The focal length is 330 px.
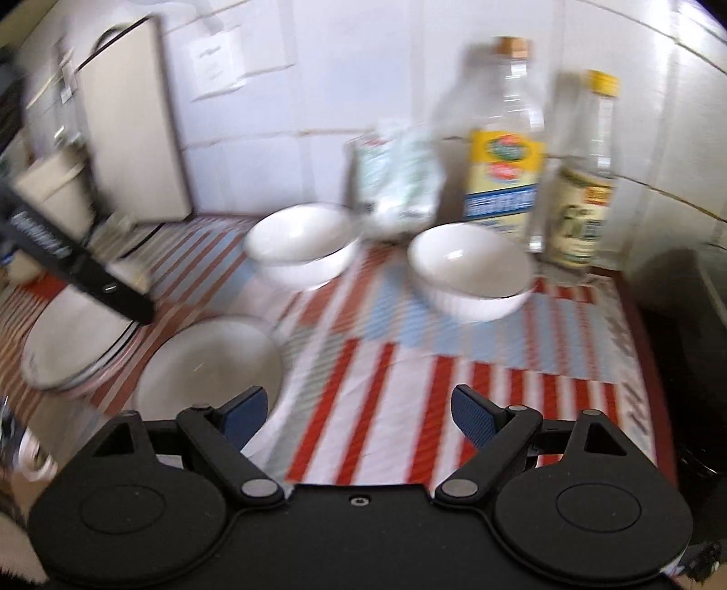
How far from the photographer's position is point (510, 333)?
304 millimetres

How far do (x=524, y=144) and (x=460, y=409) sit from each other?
0.880 ft

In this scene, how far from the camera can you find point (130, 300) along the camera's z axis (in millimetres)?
161

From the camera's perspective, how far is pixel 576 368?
268 millimetres

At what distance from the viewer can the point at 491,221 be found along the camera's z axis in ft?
1.077

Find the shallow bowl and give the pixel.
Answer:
(209,363)

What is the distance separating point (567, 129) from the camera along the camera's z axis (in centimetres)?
28.2

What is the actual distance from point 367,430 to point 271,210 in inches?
14.97

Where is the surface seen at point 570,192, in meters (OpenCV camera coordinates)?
(0.215, -0.124, 0.279)

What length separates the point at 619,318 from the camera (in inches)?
12.03

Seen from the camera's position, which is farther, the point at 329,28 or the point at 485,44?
the point at 329,28

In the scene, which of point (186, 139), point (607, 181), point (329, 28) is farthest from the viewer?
point (186, 139)

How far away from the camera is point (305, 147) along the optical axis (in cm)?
40.6

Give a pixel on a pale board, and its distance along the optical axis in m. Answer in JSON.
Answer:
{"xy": [132, 141], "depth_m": 0.419}

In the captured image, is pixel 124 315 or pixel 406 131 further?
pixel 406 131

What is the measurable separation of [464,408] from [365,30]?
1.259 ft

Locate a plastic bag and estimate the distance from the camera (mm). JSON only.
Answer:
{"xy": [400, 182], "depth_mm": 370}

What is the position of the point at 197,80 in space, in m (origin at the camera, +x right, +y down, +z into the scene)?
(-0.228, -0.333, 0.353)

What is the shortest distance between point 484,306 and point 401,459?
136 millimetres

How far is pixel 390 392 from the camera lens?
269 millimetres
